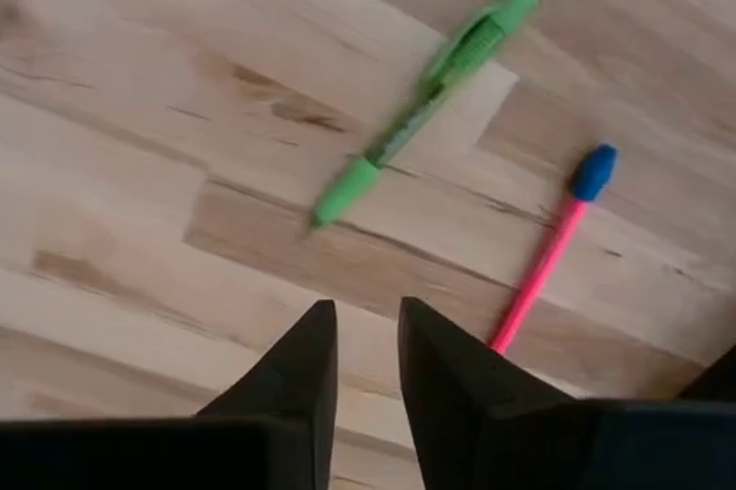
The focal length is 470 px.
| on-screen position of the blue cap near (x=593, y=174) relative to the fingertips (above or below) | Above. |
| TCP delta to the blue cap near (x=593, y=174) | 10.9 cm right, then 1.0 cm up, then 10.3 cm forward. |
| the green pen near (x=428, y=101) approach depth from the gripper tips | 10.5 cm. |
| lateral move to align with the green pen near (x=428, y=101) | 3.4 cm right. |
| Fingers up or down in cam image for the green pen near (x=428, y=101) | Up. |
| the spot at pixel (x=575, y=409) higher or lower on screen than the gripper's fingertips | Lower. |
